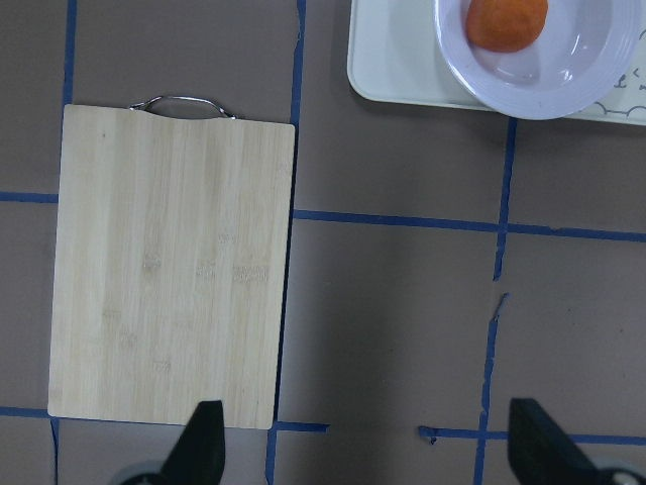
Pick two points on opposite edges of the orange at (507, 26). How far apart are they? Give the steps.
Real size ≈ 7.2 cm
Endpoints: (466, 26), (543, 26)
Size in pixels = 543 − 466 = 77 px
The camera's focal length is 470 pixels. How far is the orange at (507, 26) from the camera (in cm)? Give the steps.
Distance from the camera = focal length × real size ÷ size in pixels = 470 × 7.2 ÷ 77 = 43.9 cm
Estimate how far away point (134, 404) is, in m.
0.50
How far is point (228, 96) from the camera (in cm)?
49.9
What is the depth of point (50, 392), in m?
0.50
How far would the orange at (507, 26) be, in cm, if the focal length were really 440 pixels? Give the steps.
Distance from the camera = focal length × real size ÷ size in pixels = 440 × 7.2 ÷ 77 = 41.1 cm
